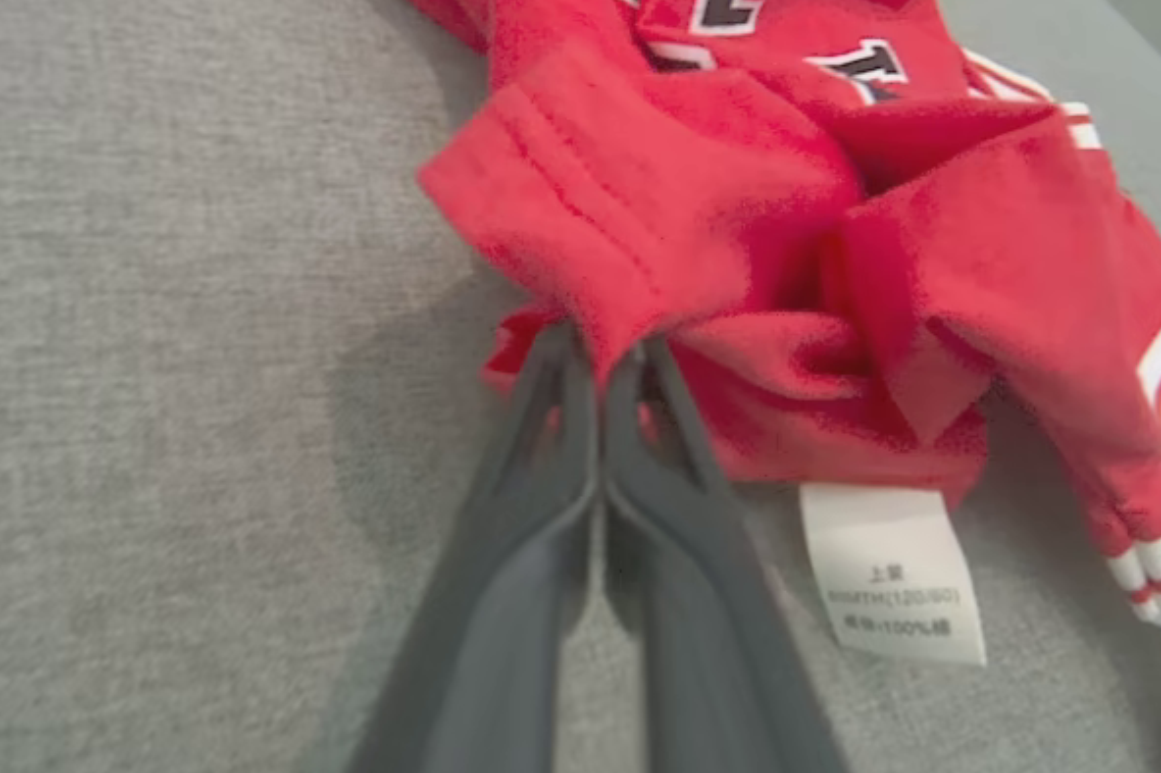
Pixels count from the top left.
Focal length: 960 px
[request] Would you mind estimating how wide the white care label at (891, 573) is (centimetres)? Number only.
[reply] 2.5
[request] I'd like the distance from the camera to the white care label at (891, 573). [centimetres] Number only.
[reply] 16.1
